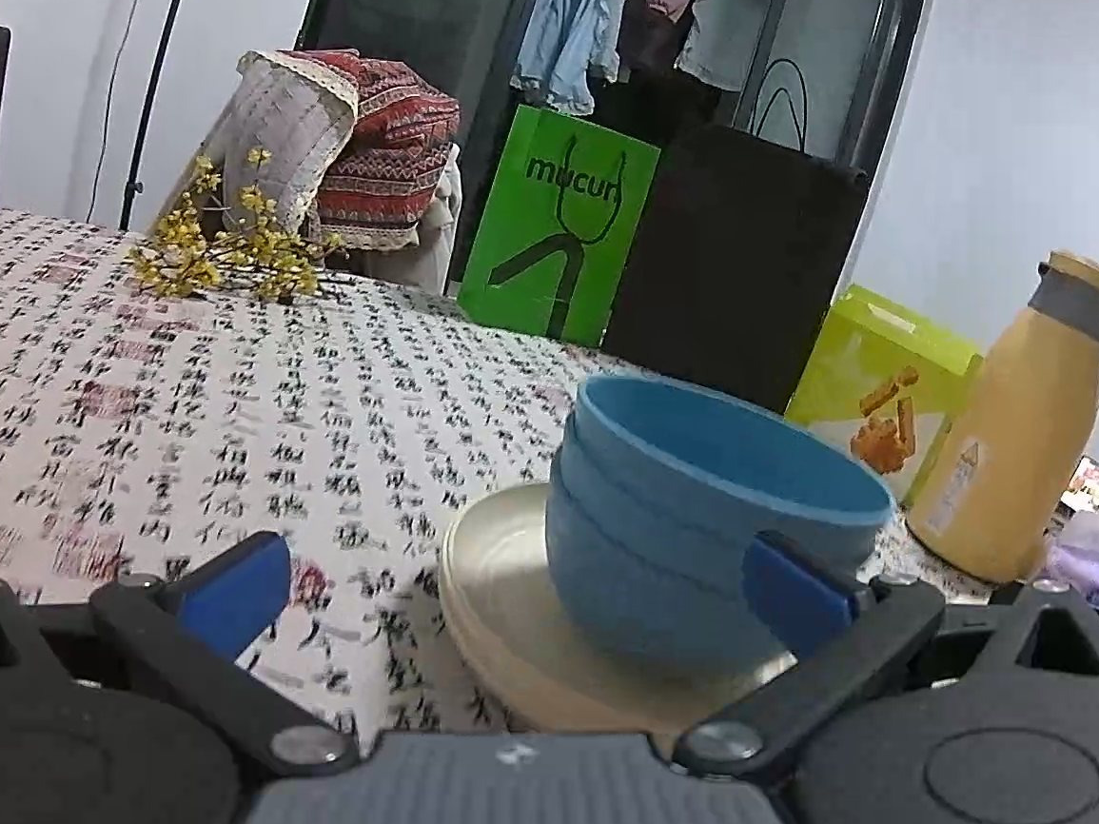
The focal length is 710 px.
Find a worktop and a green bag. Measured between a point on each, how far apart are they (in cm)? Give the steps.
Worktop: pixel (49, 414), depth ≈ 37.0 cm
Green bag: pixel (559, 231), depth ≈ 86.3 cm
Difference in the image plane ≈ 38.9 cm
Depth difference = 86.3 − 37.0 = 49.3 cm
Distance = √(difference in the image plane² + depth difference²) = √(38.9² + 49.3²) = 62.8 cm
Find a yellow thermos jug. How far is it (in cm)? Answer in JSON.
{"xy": [1011, 435], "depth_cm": 54.2}
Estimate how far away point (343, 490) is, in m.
0.417
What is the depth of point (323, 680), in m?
0.266
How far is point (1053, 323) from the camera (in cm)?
52.8
